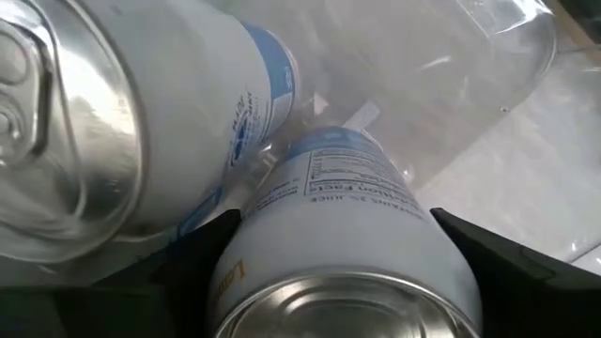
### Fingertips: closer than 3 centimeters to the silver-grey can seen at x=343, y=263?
No.

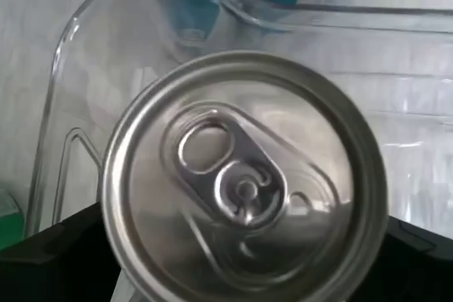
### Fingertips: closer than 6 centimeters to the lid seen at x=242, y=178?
Yes.

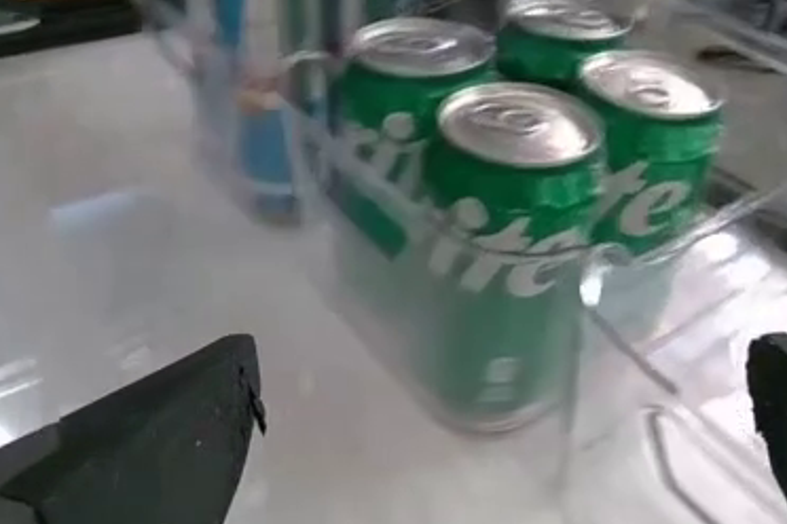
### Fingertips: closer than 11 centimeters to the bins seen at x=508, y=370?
No.

